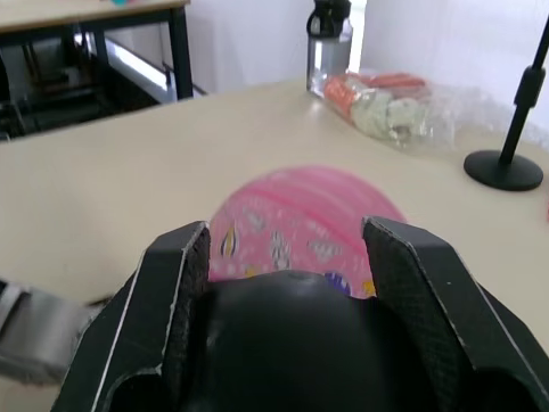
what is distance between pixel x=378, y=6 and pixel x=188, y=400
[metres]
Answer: 1.022
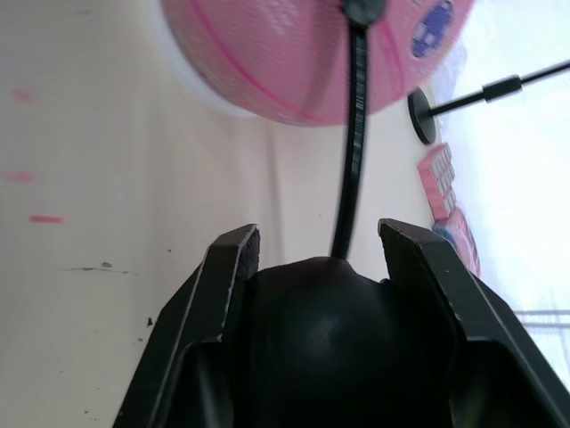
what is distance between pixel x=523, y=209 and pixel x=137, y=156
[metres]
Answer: 0.682
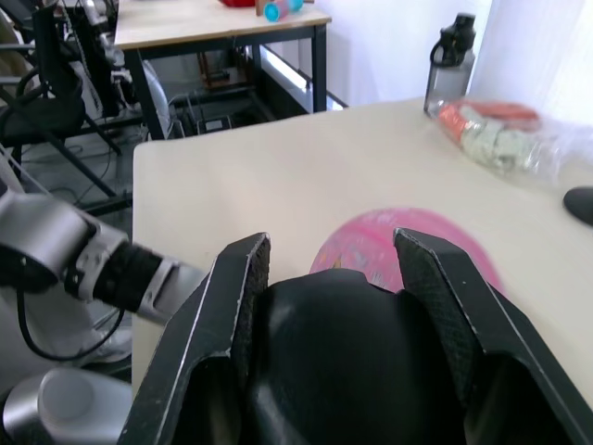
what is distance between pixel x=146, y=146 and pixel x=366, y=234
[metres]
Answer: 0.618
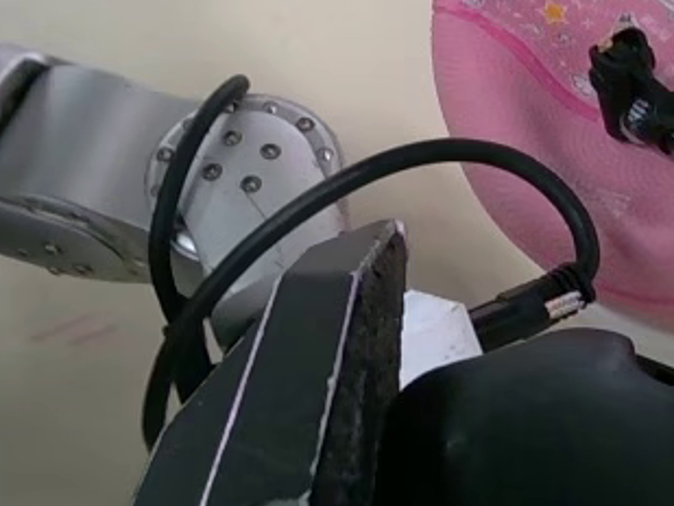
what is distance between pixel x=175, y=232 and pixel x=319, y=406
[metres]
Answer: 0.196
